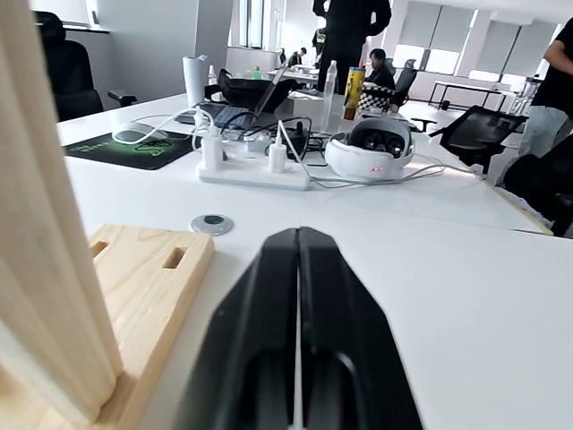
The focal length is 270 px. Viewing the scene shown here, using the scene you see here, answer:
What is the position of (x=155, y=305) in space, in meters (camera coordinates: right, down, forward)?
(-0.118, 0.067, 0.234)

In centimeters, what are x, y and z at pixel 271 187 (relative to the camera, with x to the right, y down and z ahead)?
(-4.0, -7.7, 52.9)

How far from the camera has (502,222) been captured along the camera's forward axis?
0.500 meters

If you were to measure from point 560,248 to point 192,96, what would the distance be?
1303mm

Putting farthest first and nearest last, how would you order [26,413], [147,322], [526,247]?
[526,247] → [147,322] → [26,413]

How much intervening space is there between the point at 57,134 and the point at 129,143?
65.4 centimetres

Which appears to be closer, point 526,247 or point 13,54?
point 13,54

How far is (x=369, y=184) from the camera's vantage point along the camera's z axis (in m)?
0.598

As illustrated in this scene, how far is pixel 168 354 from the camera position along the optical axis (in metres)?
0.220

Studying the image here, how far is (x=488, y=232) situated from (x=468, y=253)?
0.099 m

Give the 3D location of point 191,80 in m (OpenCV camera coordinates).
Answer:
(-0.434, -0.629, 1.169)

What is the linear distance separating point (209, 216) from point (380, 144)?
54.6 cm

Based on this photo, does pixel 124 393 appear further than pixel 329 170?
No

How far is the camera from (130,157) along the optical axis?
0.584 metres

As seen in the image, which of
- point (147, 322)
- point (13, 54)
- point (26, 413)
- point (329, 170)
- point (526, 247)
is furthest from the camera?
point (329, 170)

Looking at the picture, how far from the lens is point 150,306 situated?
232mm

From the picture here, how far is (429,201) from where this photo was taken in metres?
0.554

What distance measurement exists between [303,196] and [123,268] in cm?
32.6

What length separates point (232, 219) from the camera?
0.412 m

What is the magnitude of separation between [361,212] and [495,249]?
20.8 centimetres

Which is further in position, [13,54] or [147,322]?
[147,322]

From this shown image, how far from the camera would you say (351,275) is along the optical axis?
7.2cm

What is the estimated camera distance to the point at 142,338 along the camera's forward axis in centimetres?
20.6
